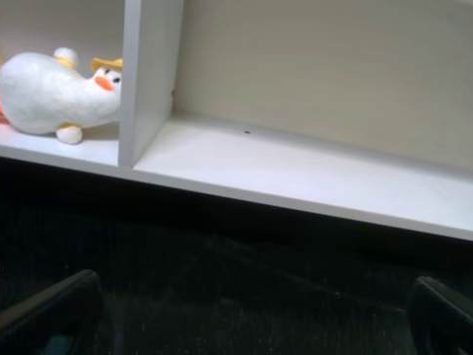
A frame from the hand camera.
### how far from the goose are the gripper tips right now
Distance is 28.6 cm.

